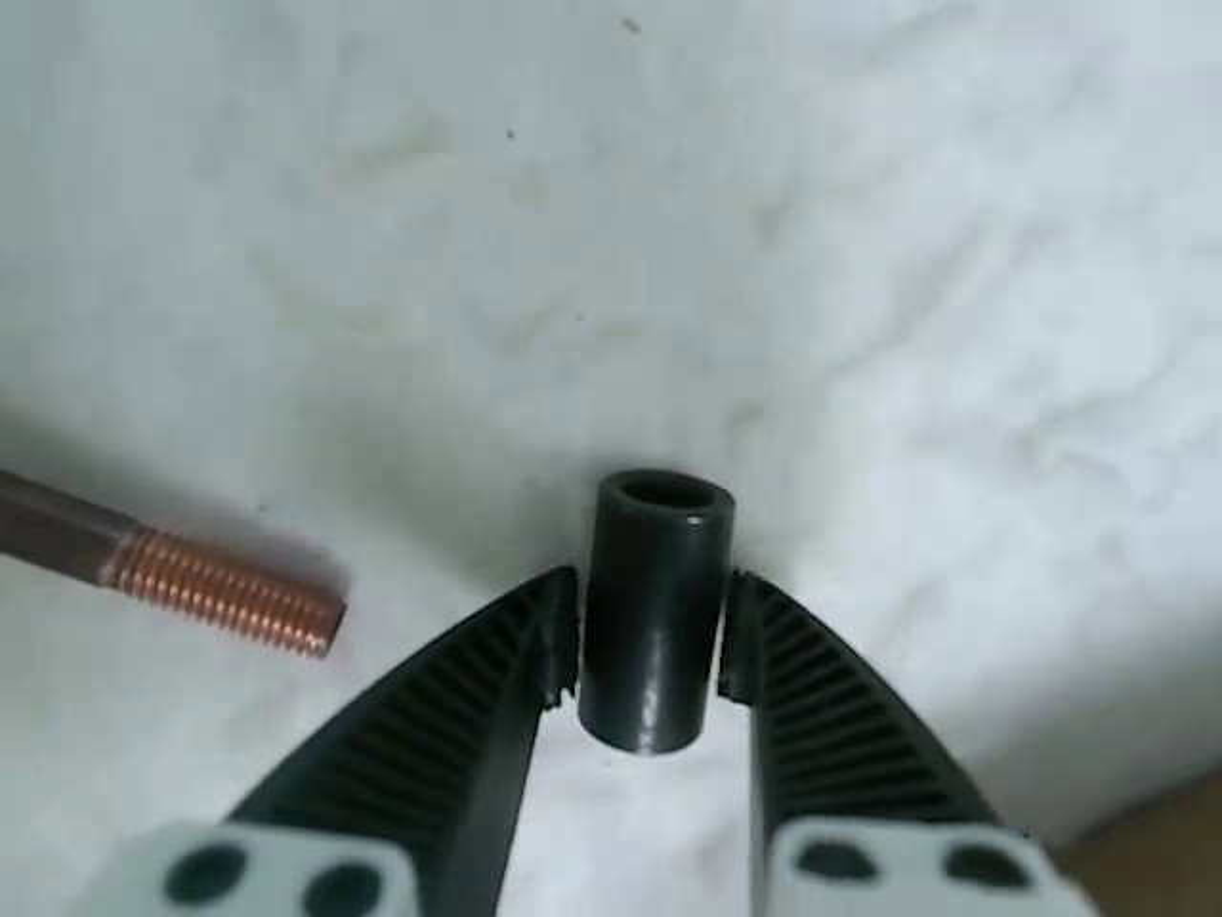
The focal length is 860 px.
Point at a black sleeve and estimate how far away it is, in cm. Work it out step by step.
Location: (653, 575)
Opposite edges: (638, 753), (670, 472)
Apparent span = √((670 - 638)² + (753 - 472)²) = 283 px
Actual span ≈ 3.8 cm
Depth = focal length · actual span / apparent span = 860 · 3.8 / 283 = 11.5 cm
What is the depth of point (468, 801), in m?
0.086
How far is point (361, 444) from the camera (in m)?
0.114
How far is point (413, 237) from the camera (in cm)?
10.6
